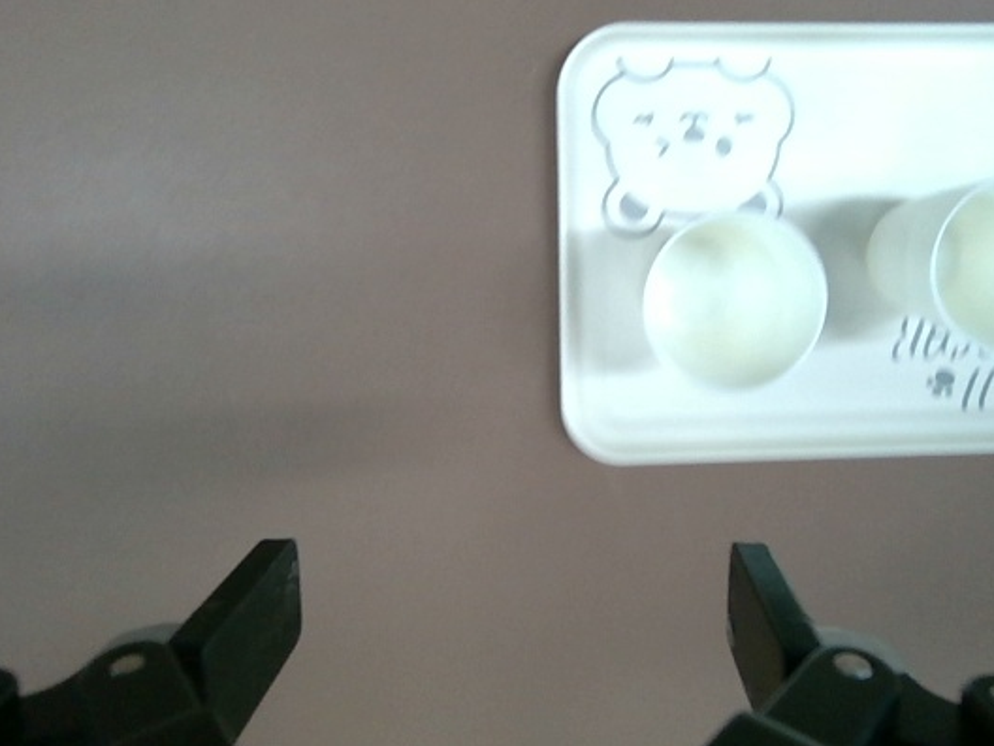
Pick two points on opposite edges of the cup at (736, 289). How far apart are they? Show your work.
True span ≈ 8.9 cm
Edge pixels: (736, 213), (736, 387)
Apparent span = 387 − 213 = 174 px
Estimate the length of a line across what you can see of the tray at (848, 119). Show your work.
True span ≈ 22.5 cm
Edge pixels: (856, 25), (856, 454)
Apparent span = 454 − 25 = 429 px
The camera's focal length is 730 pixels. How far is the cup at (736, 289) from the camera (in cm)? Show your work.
Depth = focal length × true span ÷ apparent span = 730 × 8.9 ÷ 174 = 37.3 cm
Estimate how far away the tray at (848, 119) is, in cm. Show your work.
Depth = focal length × true span ÷ apparent span = 730 × 22.5 ÷ 429 = 38.3 cm
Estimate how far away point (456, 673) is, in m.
0.41
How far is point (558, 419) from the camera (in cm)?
39.1
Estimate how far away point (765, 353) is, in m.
0.37
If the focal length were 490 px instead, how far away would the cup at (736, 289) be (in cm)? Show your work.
Depth = focal length × true span ÷ apparent span = 490 × 8.9 ÷ 174 = 25.1 cm
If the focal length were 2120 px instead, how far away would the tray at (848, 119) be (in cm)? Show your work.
Depth = focal length × true span ÷ apparent span = 2120 × 22.5 ÷ 429 = 111.2 cm
